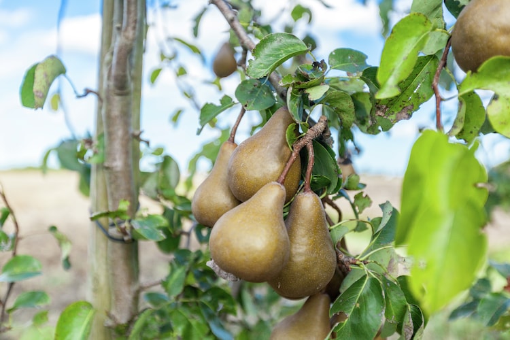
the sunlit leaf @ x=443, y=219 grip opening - 0.056 m
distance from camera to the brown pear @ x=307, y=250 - 0.667 m
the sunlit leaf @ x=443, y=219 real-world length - 0.112 m
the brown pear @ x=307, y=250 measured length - 0.098 m
